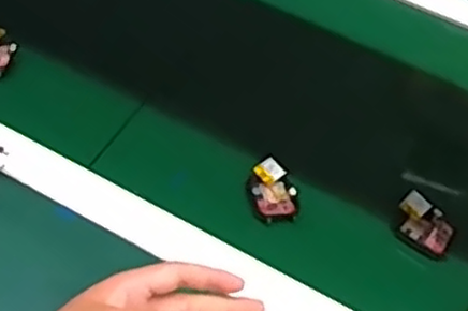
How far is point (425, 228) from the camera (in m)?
0.610
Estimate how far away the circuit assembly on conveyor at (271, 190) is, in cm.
62.3
